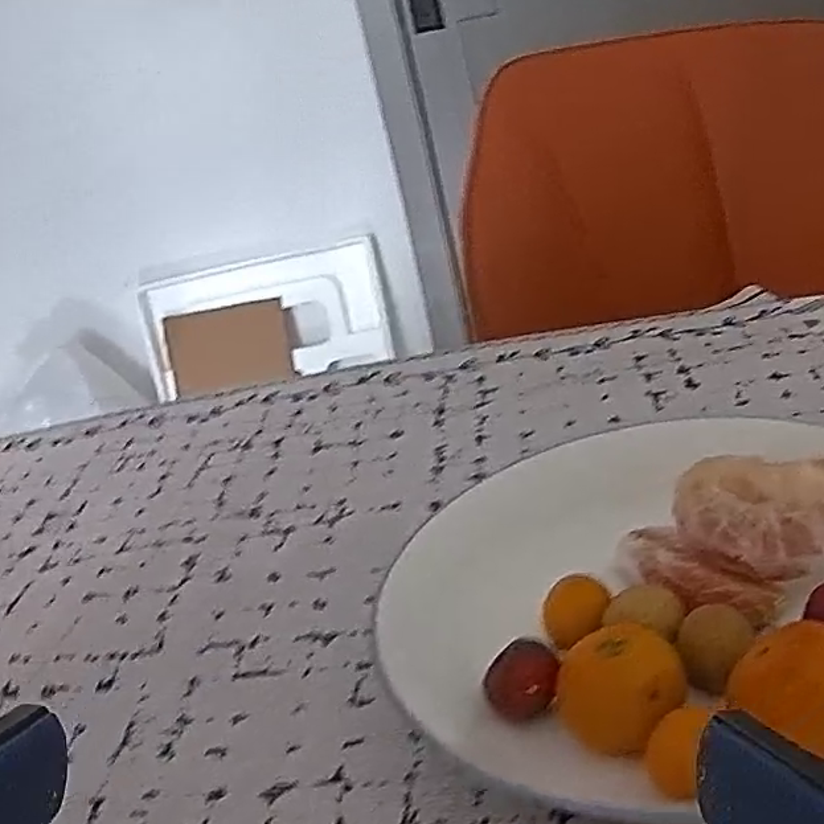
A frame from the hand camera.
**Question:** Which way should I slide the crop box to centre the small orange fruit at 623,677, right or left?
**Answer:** Right

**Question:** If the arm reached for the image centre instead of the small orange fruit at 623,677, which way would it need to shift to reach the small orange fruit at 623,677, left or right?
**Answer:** Right

